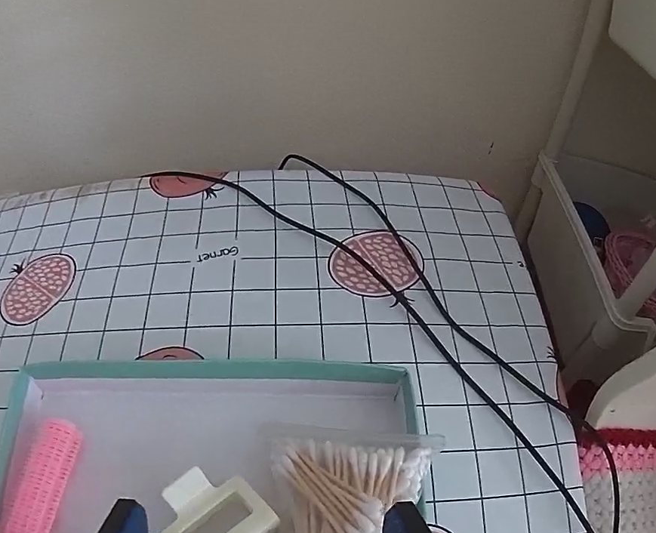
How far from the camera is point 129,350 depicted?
0.942ft

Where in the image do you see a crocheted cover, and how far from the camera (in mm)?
(638, 503), 234 mm

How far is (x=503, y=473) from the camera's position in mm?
238

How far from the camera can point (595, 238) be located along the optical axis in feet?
1.461

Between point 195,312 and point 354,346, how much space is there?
0.359ft

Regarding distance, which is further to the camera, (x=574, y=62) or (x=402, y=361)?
(x=574, y=62)

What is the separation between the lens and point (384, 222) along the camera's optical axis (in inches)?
14.53

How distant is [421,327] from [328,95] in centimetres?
23.4

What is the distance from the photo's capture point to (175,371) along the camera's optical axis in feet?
0.827

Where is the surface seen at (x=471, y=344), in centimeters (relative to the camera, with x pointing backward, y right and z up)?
(-29.6, 9.5, -4.7)

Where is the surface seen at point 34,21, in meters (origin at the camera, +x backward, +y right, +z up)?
(-0.319, -0.242, 0.243)

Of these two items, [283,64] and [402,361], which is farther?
[283,64]

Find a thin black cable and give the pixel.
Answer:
(456, 328)

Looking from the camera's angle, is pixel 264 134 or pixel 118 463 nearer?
pixel 118 463

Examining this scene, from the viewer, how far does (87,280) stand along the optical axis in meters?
0.324

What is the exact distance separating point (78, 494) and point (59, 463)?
0.023m

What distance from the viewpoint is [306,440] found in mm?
223

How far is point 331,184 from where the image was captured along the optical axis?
408mm

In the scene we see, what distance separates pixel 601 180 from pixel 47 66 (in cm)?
57.6
